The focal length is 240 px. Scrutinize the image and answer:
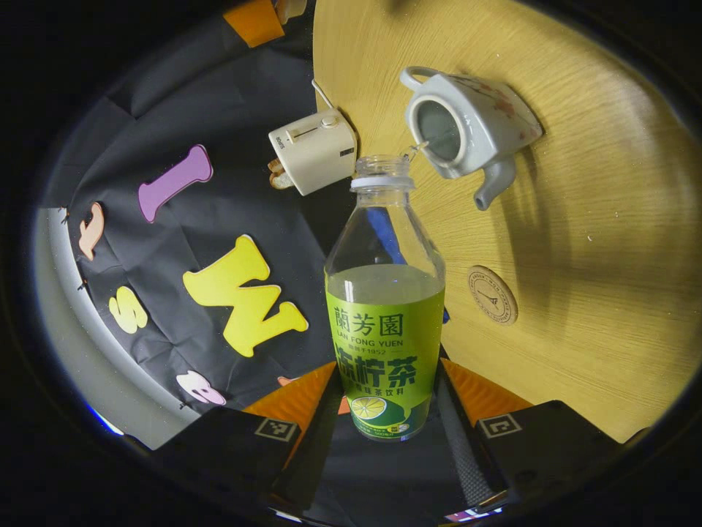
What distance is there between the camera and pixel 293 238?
0.616 meters

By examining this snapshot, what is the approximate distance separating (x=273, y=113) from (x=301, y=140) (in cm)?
31.8

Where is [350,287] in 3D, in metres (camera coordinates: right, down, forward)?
(0.000, 0.011, 0.095)

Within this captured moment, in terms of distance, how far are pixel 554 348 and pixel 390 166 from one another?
28.3 centimetres

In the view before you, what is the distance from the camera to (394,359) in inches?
3.71

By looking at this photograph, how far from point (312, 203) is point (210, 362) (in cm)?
71.8

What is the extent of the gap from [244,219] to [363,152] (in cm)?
38.5

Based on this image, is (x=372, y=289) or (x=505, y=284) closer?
(x=372, y=289)

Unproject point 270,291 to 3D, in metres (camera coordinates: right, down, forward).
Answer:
(-0.230, 0.088, 0.635)

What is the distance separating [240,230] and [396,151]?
0.488m

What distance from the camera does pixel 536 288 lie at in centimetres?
17.8

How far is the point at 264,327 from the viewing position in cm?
64.9

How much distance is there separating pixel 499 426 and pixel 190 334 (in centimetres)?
89.8

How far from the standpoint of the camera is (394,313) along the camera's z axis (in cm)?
9.0

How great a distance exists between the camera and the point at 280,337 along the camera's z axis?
0.663 m

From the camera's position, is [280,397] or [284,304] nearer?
[280,397]

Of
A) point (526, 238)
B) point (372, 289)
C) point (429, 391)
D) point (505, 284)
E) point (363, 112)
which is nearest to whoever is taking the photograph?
point (372, 289)

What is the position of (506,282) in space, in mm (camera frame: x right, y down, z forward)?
(176, 24, 223)

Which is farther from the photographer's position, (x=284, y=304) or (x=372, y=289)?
(x=284, y=304)

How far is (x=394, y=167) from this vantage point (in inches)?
3.84

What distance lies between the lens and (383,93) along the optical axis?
0.230m

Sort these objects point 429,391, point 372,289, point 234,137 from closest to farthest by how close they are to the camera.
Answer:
1. point 372,289
2. point 429,391
3. point 234,137

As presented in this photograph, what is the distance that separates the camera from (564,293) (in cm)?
14.0
